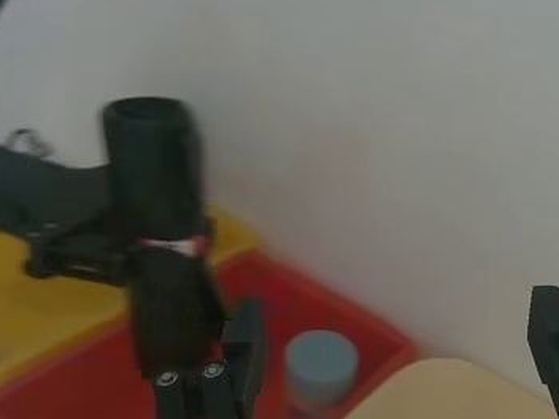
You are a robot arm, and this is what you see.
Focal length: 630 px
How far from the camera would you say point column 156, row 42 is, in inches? 23.5 in.
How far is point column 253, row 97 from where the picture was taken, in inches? 20.8 in.
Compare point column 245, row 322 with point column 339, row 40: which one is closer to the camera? Point column 245, row 322.
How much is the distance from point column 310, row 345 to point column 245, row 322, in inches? 11.1 in.
